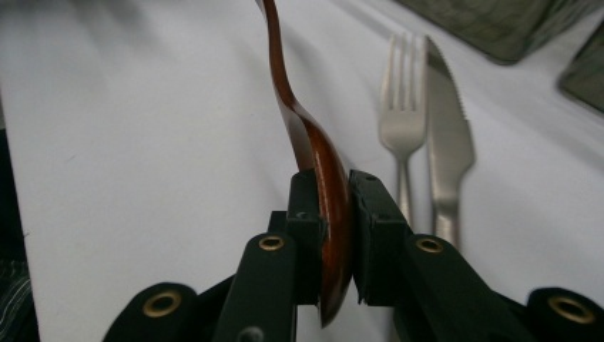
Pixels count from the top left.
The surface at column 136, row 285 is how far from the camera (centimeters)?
I'd say 13.5 centimeters.
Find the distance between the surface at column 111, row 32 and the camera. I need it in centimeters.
Around 24.4 centimeters.
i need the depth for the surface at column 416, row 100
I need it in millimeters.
Roughly 167 millimeters.
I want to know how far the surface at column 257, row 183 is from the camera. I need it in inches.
Roughly 6.1 inches.
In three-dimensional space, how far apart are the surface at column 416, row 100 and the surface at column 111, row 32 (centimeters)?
I get 23.7 centimeters.
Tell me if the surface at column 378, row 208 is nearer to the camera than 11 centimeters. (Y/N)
Y
